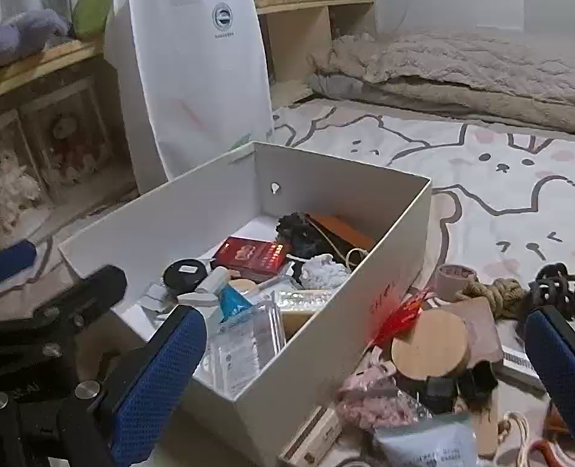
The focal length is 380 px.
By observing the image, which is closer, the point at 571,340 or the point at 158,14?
the point at 571,340

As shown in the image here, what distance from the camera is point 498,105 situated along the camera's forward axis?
29.19 inches

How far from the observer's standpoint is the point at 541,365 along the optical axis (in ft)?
0.28

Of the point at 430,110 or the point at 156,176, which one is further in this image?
the point at 430,110

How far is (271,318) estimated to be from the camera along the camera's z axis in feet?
0.92

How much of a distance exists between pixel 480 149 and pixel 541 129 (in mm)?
221

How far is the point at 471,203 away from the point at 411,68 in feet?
1.62

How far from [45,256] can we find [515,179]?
0.79m

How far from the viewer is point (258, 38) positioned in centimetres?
61.8

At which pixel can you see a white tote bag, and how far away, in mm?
(194, 56), 494 mm

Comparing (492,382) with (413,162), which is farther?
(413,162)

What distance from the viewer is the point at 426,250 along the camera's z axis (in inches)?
17.51

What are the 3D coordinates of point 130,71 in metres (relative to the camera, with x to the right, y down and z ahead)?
(-0.231, -0.216, 0.463)

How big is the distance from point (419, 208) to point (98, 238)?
335 millimetres

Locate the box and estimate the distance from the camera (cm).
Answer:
(359, 299), 27.6 cm

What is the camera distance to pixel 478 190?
0.54 m

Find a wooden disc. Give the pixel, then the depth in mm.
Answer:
(430, 348), 279 mm

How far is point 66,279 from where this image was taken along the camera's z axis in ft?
1.55

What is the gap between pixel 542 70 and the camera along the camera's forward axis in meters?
0.70

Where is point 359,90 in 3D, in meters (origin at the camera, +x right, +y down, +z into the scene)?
(0.185, -0.383, 0.943)
